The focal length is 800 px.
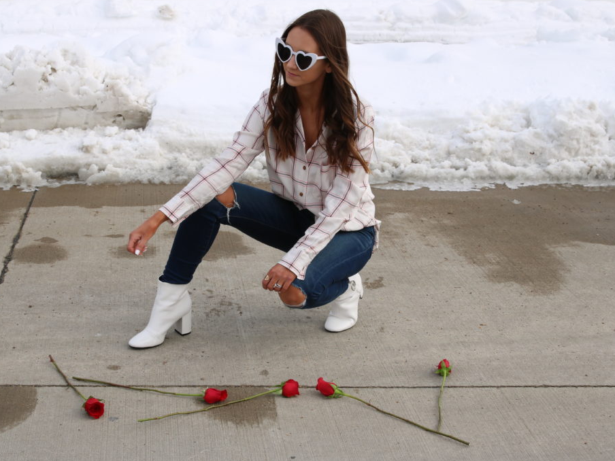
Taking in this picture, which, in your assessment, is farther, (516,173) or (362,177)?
(516,173)

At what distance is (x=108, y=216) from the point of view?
13.6ft

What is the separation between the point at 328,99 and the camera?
8.87 ft

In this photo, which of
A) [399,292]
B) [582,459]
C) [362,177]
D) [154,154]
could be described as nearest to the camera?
[582,459]

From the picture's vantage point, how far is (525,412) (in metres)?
2.53

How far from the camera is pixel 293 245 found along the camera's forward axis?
2.95 m

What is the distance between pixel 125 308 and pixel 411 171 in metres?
2.32

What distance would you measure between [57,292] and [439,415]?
164 centimetres

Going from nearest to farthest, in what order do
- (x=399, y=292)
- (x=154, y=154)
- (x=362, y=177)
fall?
(x=362, y=177) < (x=399, y=292) < (x=154, y=154)

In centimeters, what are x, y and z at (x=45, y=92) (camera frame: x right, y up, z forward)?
(-171, 90, 520)

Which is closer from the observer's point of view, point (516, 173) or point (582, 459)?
point (582, 459)

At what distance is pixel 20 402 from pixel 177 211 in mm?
770

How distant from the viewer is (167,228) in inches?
161

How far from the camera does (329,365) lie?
2763 mm

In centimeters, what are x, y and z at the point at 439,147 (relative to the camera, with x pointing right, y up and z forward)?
(83, 53, 514)

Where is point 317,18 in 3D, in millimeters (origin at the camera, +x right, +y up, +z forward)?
(31, 680, 2578)

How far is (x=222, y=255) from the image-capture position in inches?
147

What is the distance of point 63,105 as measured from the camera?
17.2ft

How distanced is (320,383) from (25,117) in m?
3.48

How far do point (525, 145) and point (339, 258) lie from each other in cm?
271

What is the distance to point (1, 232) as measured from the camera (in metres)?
3.85

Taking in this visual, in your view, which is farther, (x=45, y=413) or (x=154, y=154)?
(x=154, y=154)

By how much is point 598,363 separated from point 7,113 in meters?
3.97
